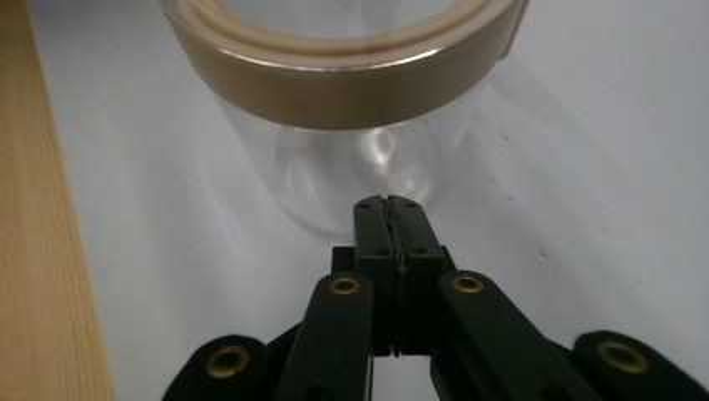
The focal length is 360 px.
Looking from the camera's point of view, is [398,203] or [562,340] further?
[562,340]

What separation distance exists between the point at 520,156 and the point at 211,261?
0.14m

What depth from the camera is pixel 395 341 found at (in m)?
0.08

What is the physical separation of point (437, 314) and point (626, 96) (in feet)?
0.53

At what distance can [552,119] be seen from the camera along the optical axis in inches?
6.43

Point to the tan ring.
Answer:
[335, 76]

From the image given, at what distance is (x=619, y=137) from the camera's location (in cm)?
15.9

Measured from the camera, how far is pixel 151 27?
0.20 meters

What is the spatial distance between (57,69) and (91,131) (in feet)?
0.16

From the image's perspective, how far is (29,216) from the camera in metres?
0.16

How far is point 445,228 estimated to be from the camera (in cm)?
14.5

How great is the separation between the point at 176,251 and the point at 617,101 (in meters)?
0.20

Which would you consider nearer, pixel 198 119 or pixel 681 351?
pixel 681 351

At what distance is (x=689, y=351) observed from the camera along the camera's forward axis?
0.409ft

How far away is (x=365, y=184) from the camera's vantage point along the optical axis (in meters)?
0.15

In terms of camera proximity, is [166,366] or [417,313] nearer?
[417,313]

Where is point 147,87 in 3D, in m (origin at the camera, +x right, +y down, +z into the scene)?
(-0.101, -0.056, 0.178)

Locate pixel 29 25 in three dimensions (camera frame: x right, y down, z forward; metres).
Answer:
(-0.179, -0.097, 0.200)
